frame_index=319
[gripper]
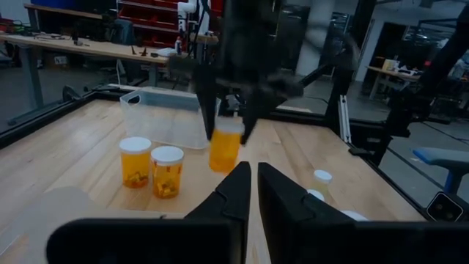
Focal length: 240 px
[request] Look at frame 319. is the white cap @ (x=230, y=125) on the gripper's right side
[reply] No
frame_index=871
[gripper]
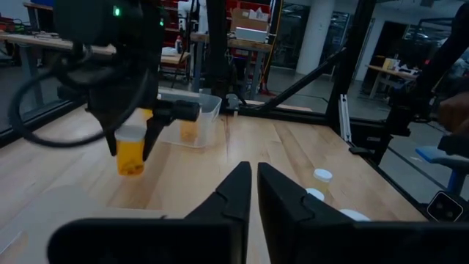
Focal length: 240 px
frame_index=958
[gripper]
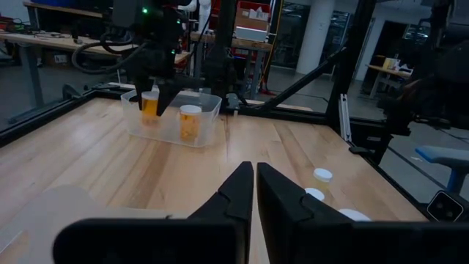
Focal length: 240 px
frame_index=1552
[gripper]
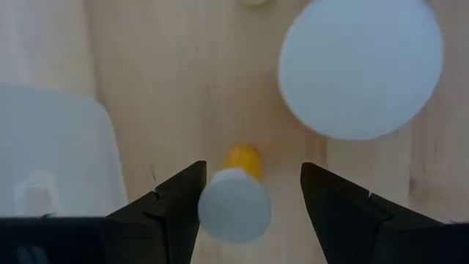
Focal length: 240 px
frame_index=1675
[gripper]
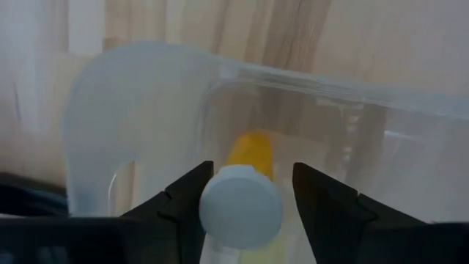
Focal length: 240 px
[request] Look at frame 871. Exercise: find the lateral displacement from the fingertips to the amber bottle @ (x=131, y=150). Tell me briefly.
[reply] Best guess: 0.163m left.
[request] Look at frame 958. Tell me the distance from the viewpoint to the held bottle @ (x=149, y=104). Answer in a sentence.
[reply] The depth is 0.499m.
